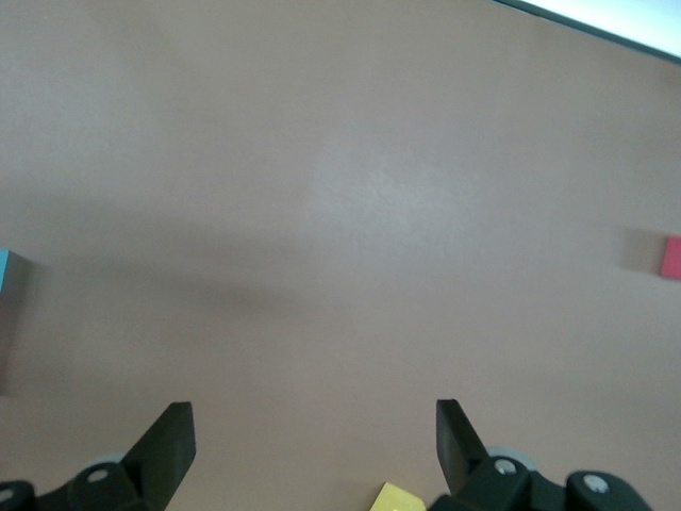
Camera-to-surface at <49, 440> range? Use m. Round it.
Depth: 0.56 m.
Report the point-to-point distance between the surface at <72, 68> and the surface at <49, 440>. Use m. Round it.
Close to 0.49 m.
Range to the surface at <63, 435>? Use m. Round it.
Looks like 0.56 m.
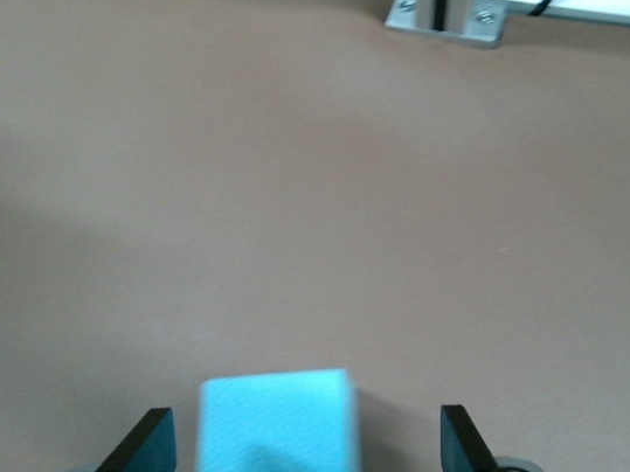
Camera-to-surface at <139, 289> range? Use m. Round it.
Depth: 0.29 m.
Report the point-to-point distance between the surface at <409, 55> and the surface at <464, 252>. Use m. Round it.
Close to 0.16 m.
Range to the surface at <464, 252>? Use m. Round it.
Looks like 0.26 m.
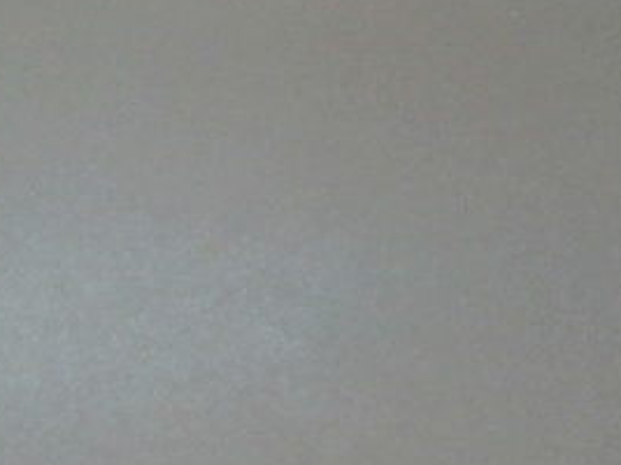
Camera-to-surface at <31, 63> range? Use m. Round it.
Depth: 0.37 m.
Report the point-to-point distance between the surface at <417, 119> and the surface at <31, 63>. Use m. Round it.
Close to 0.16 m.
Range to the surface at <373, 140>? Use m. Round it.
Looks like 0.30 m.
